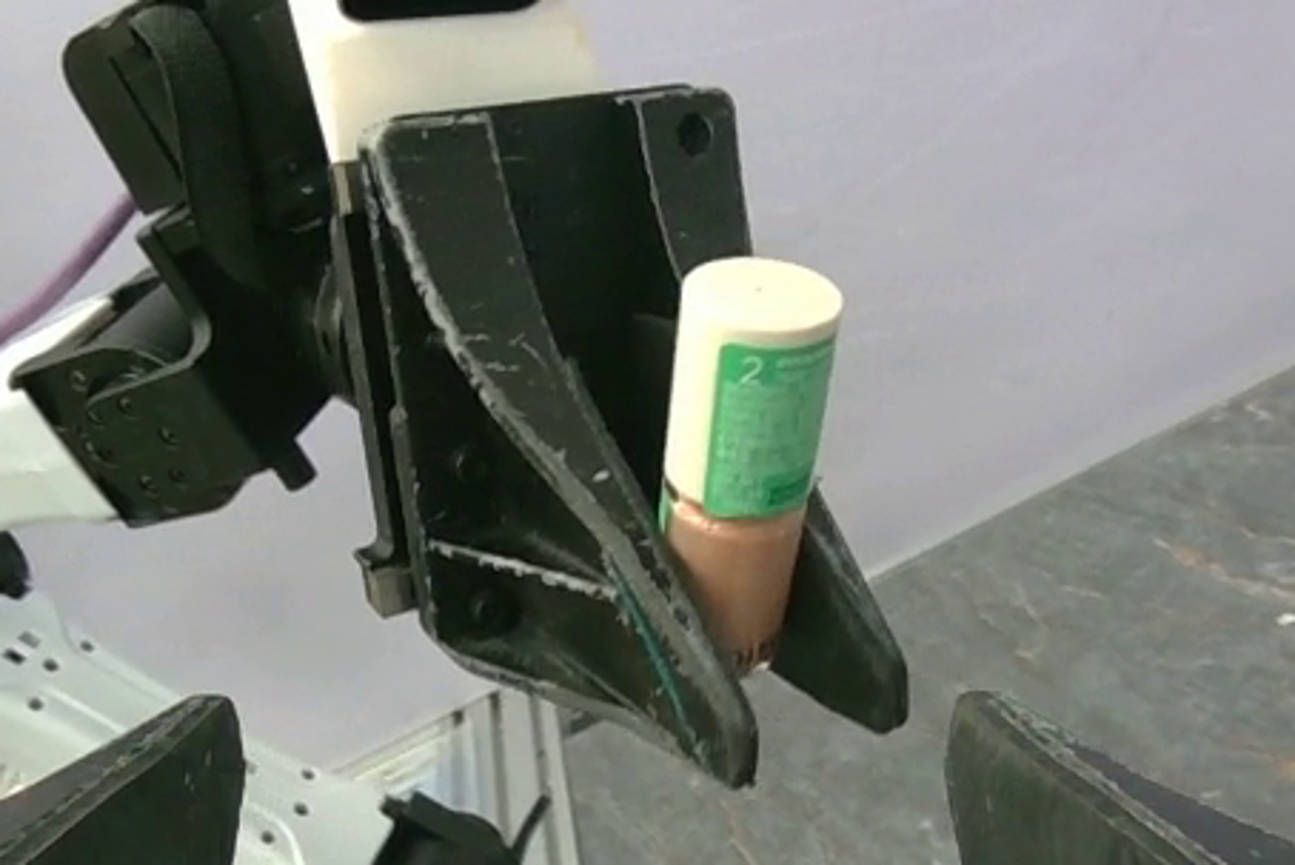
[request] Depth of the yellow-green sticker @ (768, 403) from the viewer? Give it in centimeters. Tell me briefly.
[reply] Seen from the camera, the yellow-green sticker @ (768, 403) lies at a depth of 17.5 cm.
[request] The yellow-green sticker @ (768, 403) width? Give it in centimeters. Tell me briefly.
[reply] The estimated width of the yellow-green sticker @ (768, 403) is 1.6 cm.
